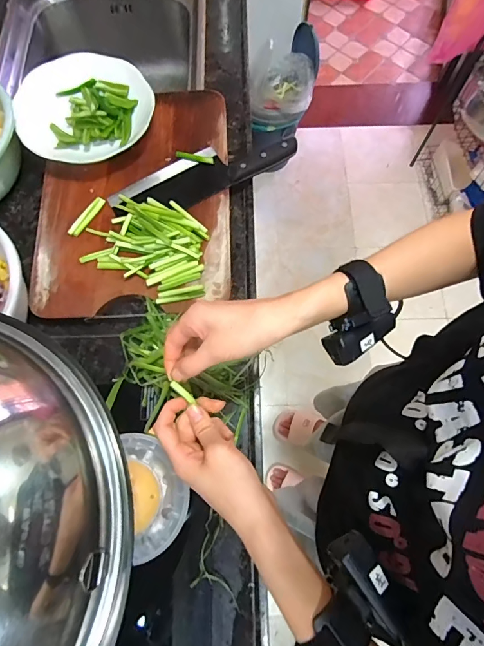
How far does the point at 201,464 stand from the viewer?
0.320m

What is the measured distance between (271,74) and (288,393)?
1.080 m

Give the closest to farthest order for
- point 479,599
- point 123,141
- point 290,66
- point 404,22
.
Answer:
point 479,599 → point 123,141 → point 290,66 → point 404,22

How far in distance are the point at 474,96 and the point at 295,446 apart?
4.020 ft

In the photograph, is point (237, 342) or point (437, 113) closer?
point (237, 342)

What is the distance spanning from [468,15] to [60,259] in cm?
128.4

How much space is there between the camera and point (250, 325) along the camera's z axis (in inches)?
12.61

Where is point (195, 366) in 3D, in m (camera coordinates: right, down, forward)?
(-0.040, 0.037, 0.332)

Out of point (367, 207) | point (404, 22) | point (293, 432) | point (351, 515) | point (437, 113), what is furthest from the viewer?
point (404, 22)

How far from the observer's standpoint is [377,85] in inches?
70.23

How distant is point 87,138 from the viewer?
1.925ft

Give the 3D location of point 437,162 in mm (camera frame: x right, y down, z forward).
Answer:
(719, -590, 1421)

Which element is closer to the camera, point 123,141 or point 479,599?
point 479,599

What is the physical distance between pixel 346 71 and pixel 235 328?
1984mm

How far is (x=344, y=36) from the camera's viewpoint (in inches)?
74.59

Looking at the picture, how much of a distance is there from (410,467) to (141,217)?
0.451 m

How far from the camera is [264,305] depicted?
0.326 m

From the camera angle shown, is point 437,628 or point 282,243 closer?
point 437,628

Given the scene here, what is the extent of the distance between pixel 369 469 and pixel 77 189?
1.810 ft

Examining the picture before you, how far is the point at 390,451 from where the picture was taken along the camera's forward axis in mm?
345

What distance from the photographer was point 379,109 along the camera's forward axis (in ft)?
6.082

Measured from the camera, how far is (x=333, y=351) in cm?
37.2

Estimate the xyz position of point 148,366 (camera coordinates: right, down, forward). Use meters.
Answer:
(-0.120, 0.055, 0.493)
